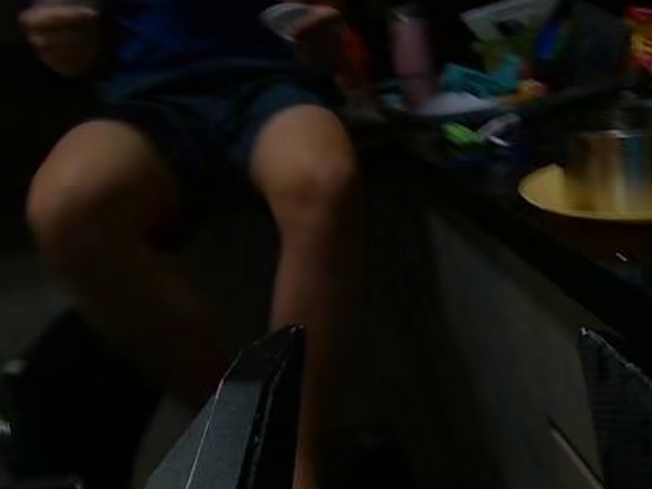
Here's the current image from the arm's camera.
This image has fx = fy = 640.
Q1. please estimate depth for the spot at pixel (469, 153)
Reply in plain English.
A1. The z-distance from the camera to the spot at pixel (469, 153) is 0.794 m.

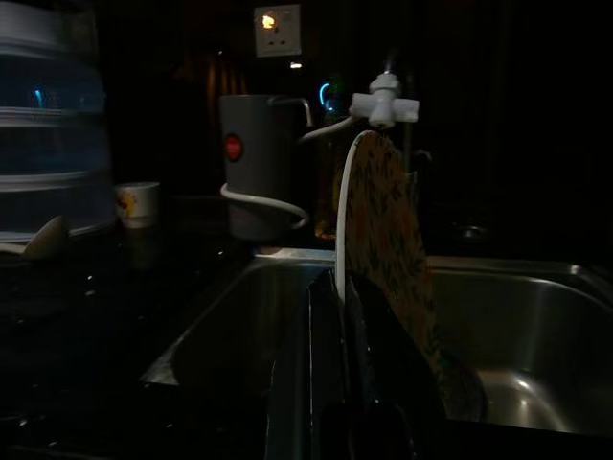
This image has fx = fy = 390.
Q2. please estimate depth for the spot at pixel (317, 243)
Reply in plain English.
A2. The z-distance from the camera to the spot at pixel (317, 243) is 0.663 m.

